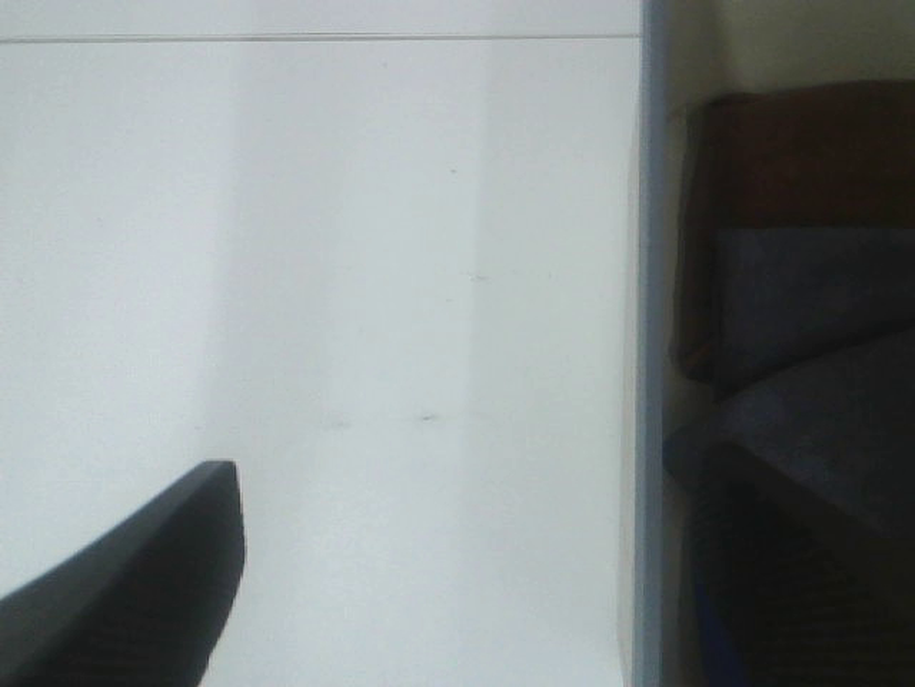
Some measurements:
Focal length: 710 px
Depth-wise, along the approach, the grey-blue towel seen at column 815, row 301 lies in front of the fingers by 238 mm.
I need to move sideways to line up with the grey-blue towel seen at column 815, row 301, and the move is 185 mm to the right.
